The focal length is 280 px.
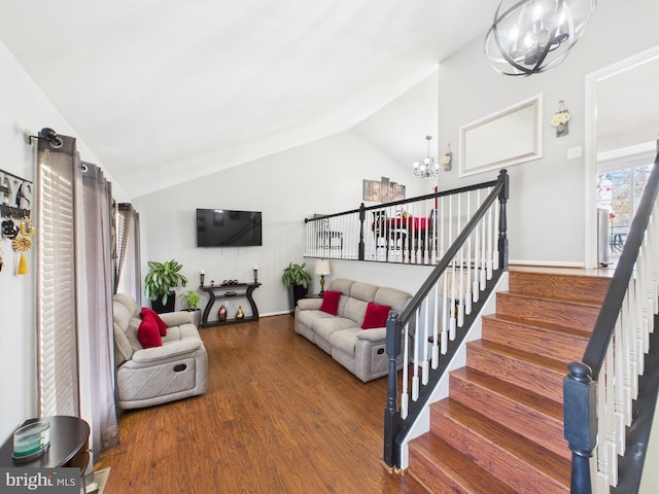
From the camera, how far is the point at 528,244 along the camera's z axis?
3.42 metres

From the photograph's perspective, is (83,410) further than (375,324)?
No

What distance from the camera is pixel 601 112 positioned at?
181 inches

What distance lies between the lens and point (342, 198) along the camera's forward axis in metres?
7.33

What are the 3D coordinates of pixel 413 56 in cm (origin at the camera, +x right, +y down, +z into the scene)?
(111, -253, 371)

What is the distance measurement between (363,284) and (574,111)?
129 inches

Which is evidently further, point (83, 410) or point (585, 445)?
point (83, 410)

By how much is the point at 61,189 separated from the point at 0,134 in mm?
440

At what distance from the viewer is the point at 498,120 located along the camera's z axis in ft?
12.2

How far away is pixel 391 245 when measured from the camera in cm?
468

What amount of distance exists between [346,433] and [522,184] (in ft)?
11.2

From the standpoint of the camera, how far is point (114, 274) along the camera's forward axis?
3.55m

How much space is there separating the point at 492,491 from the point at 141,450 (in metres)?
2.43

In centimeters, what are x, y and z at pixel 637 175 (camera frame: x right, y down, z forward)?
(591, -137, 538)

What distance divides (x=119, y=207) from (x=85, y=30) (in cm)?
316

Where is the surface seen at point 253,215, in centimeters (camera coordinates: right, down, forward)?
(-162, -67, 600)

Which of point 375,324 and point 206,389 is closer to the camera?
point 206,389

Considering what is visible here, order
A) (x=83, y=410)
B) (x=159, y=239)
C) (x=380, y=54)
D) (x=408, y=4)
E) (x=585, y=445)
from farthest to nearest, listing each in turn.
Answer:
(x=159, y=239), (x=380, y=54), (x=408, y=4), (x=83, y=410), (x=585, y=445)

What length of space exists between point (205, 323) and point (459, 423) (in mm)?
4868

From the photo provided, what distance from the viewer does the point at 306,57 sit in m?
2.43

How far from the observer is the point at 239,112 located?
2979 millimetres

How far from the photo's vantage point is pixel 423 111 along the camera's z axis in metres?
6.22

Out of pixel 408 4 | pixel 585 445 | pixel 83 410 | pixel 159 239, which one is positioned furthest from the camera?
pixel 159 239
